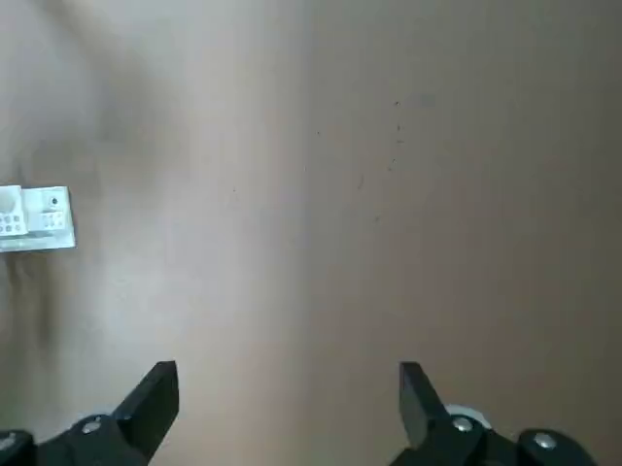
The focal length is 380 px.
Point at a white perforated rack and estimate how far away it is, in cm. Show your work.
Position in the image: (35, 216)
Edge pixels: (37, 188), (37, 249)
Span in the image = 249 - 188 = 61 px
Physical span ≈ 9.9 cm
Distance = focal length * physical span / span in the image = 380 * 9.9 / 61 = 61.7 cm
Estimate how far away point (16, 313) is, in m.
0.647
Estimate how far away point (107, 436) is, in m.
0.093
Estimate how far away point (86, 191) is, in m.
0.612
